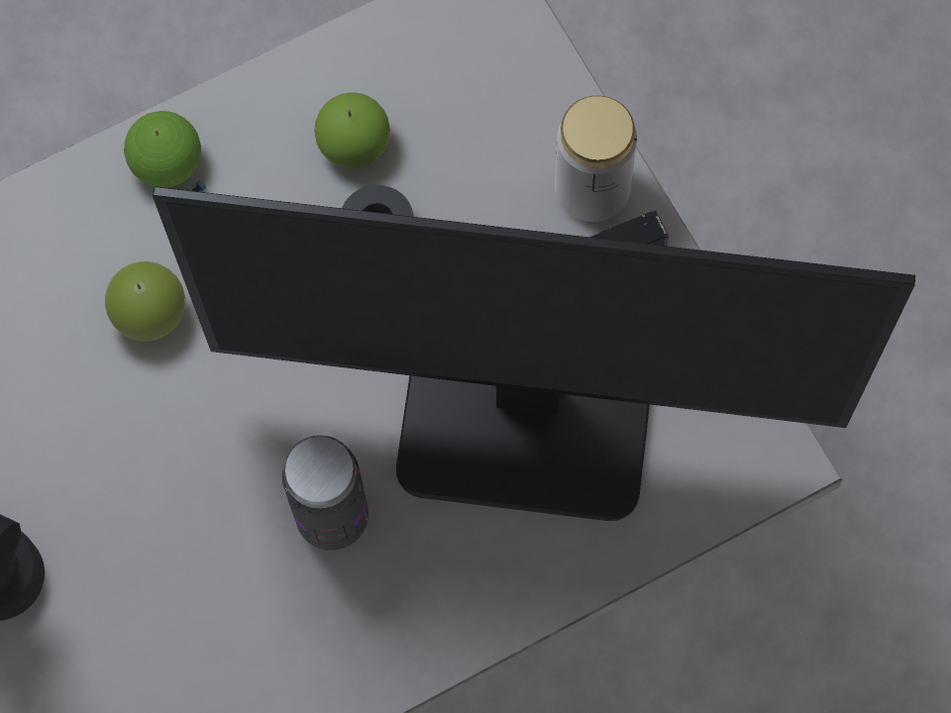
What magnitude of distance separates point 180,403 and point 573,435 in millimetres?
359

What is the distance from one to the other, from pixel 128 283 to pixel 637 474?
0.488 metres

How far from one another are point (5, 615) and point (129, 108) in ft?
3.702

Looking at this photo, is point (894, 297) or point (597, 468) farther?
point (597, 468)

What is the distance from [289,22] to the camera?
2.980 m

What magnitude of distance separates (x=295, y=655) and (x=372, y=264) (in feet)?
1.416

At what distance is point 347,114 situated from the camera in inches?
81.19

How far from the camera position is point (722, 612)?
8.888 feet

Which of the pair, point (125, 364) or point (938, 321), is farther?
point (938, 321)

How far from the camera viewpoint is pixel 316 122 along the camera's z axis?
2081mm

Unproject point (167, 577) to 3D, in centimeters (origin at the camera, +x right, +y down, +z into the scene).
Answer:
(-27.3, 19.7, 198.7)

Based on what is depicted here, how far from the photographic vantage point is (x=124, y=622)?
1.974 m

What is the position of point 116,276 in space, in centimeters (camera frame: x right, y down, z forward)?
(-32.5, -7.2, 202.2)

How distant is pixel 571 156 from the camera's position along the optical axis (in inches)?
77.98

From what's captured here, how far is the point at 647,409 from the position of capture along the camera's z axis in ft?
6.636

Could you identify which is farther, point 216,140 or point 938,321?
point 938,321

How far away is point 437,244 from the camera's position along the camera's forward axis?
64.60 inches

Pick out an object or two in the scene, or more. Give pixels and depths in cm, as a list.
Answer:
- monitor (530,337): 180.5 cm
